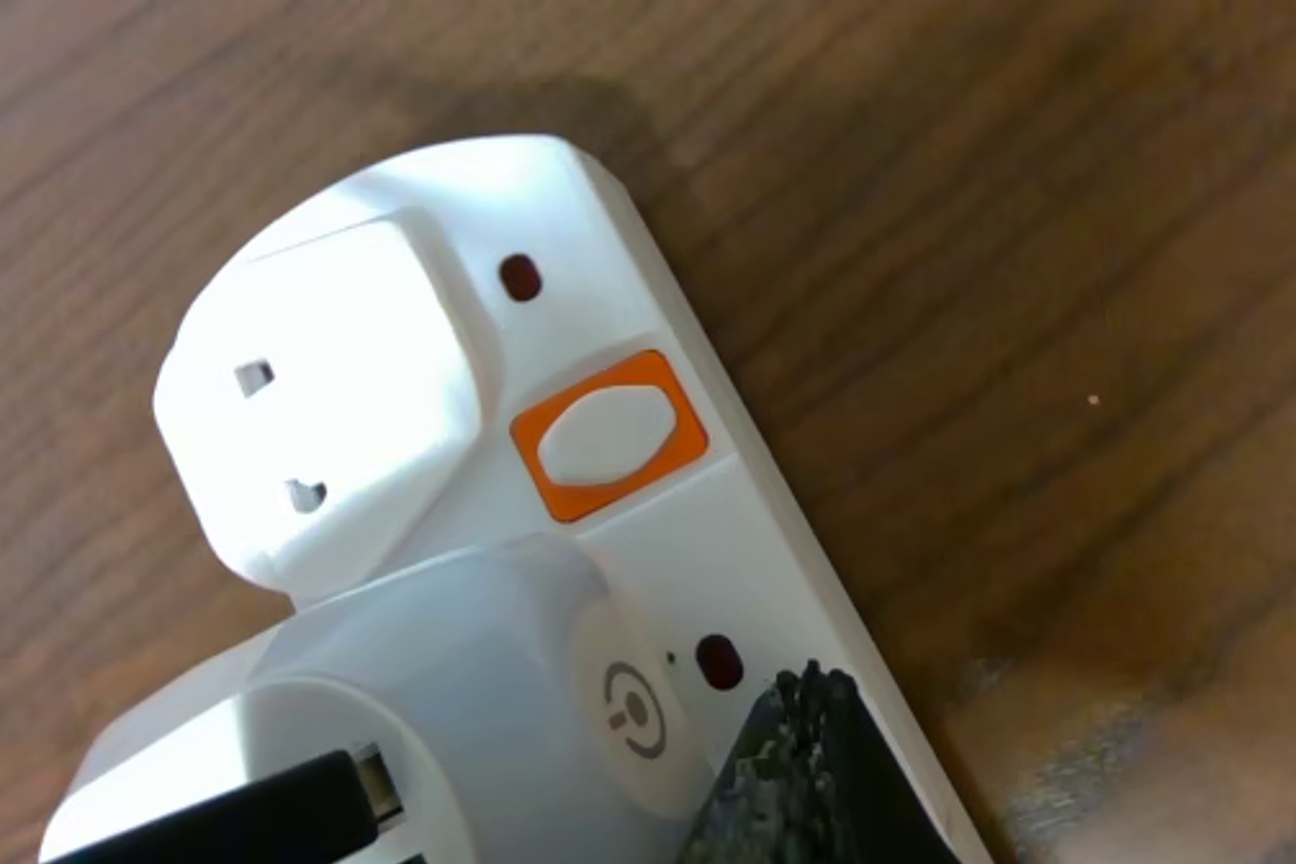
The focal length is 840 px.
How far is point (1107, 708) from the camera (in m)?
0.111
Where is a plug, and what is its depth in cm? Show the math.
Location: (317, 394)
Endpoints: (256, 259), (385, 554)
Apparent size = sqrt((385 - 256)^2 + (554 - 259)^2) = 322 px
Actual size: about 4.4 cm
Depth = focal length * actual size / apparent size = 840 * 4.4 / 322 = 11.5 cm
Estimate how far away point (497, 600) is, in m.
0.076
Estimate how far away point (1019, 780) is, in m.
0.113
